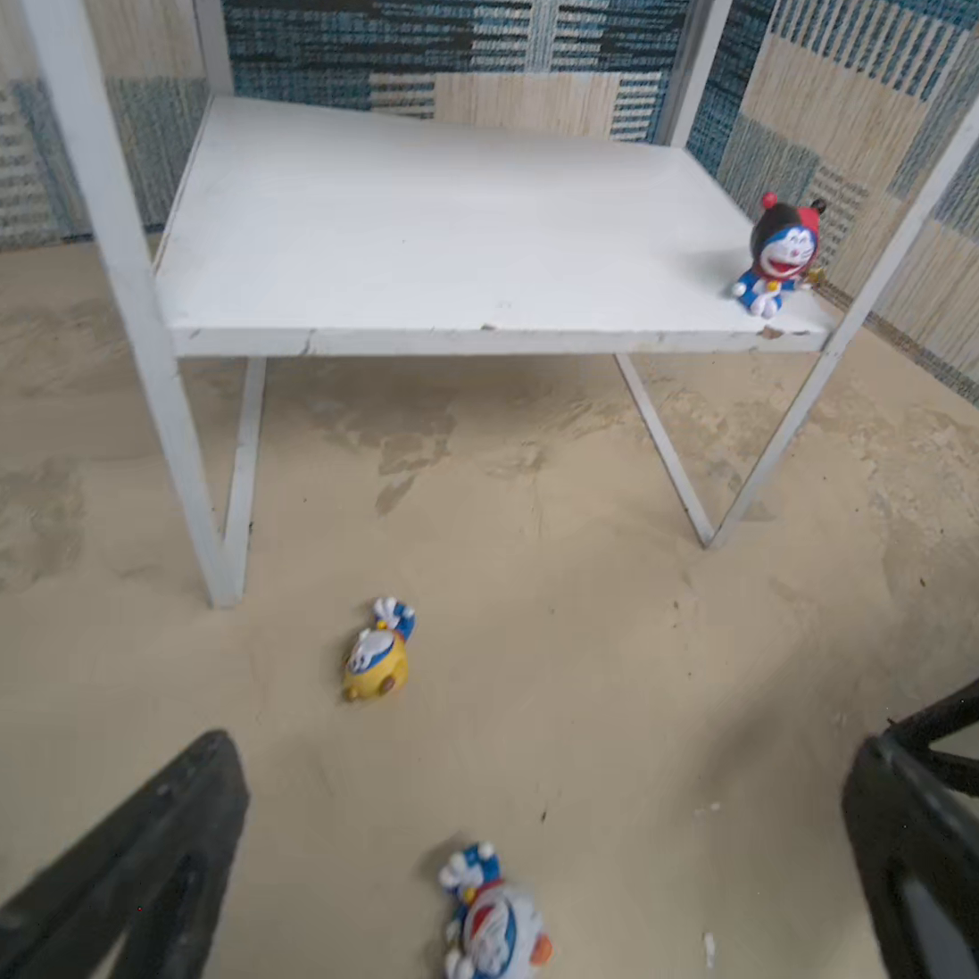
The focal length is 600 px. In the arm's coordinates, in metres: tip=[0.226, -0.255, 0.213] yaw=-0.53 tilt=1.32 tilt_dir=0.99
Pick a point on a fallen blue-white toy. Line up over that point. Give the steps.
Fallen blue-white toy: at (493, 922)
Where the gripper would land: below the image
Offset right in the image ≈ 0.010 m
Offset up in the image ≈ 0.016 m
Image right, in the arm's axes = (cos(yaw), sin(yaw)) = (cos(-0.53), sin(-0.53)) = (0.863, -0.506)
Image up, in the arm's axes = (-sin(yaw), cos(yaw)) = (0.506, 0.863)
Move = offset right × image right + offset up × image up = 0.010 × (0.863, -0.506) + 0.016 × (0.506, 0.863) = (0.017, 0.009) m
Target = tip + move = (0.226, -0.255) + (0.017, 0.009) = (0.243, -0.246) m
Length of the move = √(0.017² + 0.009²) = 0.019 m
Lined up to begin with (within 0.02 m)? 0.019 < 0.02, so yes
